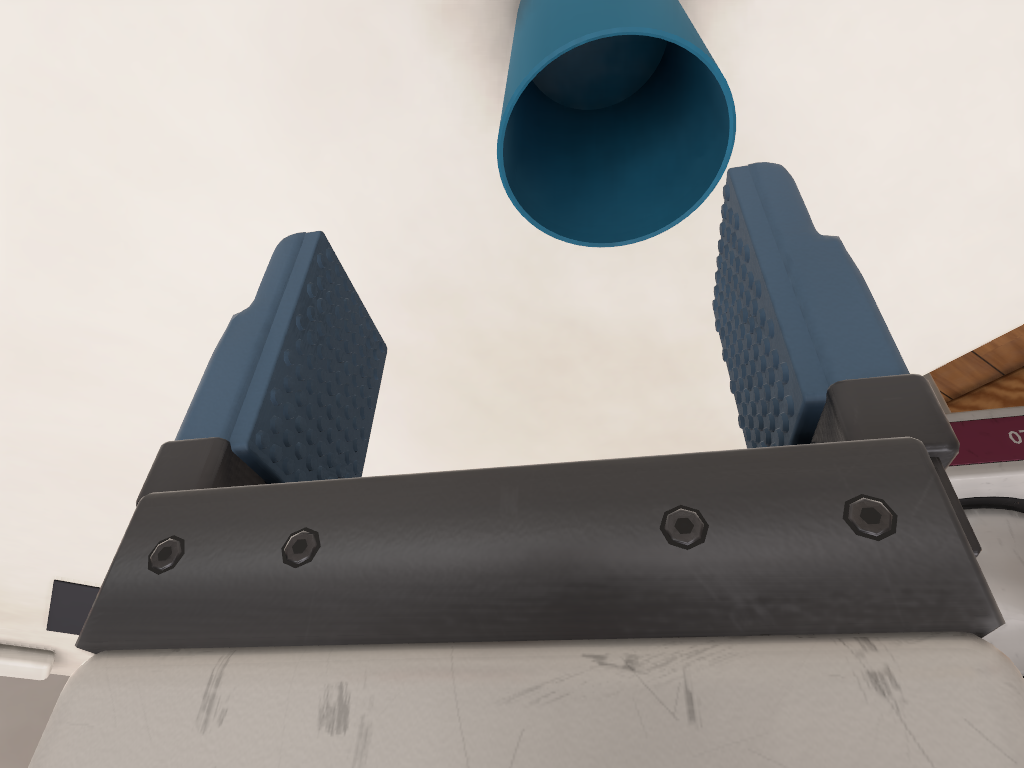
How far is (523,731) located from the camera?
5.3 cm

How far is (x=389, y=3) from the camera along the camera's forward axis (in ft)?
0.75

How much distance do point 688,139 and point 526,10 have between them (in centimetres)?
6.9

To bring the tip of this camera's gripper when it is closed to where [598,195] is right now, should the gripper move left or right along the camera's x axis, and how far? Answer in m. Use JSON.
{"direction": "right", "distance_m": 0.028}

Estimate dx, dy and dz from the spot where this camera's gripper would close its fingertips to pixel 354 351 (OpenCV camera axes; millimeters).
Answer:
(-38, 17, 1)

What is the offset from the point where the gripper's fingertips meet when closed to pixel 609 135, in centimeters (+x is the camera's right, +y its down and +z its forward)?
(3.5, -7.5, 10.9)

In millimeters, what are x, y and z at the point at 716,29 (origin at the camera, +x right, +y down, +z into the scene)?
(80, -139, 233)

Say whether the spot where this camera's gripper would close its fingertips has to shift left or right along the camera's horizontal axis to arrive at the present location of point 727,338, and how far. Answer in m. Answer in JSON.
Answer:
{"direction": "right", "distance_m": 0.040}

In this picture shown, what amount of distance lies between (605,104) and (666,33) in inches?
3.96

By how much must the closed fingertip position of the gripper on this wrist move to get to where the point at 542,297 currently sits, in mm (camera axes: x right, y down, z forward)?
(14, -26, 219)

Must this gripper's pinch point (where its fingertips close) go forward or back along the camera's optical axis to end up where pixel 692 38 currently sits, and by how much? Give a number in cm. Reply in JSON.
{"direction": "forward", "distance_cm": 2.8}

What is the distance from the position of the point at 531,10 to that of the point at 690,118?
0.06 meters

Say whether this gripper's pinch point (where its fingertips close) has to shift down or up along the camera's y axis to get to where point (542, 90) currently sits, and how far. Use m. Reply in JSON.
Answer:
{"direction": "up", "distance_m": 0.096}

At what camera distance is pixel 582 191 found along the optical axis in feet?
0.72

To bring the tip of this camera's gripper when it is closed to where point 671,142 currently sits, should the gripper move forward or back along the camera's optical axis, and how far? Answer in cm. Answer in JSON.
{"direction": "forward", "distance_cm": 8.4}

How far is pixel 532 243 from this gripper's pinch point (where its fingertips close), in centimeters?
19.4

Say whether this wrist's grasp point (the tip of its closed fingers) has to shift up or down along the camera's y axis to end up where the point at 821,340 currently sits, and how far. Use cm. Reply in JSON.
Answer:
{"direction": "down", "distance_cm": 1.8}

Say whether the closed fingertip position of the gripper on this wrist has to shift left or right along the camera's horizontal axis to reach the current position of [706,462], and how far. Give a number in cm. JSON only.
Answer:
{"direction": "right", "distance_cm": 1.8}

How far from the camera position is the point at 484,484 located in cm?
6.9

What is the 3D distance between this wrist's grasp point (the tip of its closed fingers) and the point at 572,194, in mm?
100
